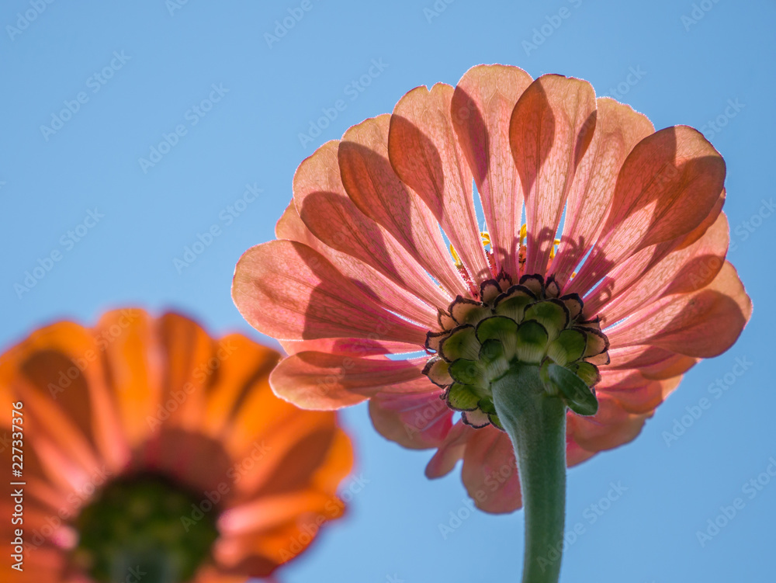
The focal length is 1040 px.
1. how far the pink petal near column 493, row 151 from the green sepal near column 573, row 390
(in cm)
3.4 cm or so.
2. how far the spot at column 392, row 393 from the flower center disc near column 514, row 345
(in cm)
2.0 cm or so.
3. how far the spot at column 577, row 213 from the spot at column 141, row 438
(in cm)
6.6 cm or so.
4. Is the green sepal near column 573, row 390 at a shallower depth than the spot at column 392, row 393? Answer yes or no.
yes
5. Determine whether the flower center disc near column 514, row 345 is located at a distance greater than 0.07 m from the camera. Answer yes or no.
yes
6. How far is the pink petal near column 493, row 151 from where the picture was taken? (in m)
I'd say 0.137 m.
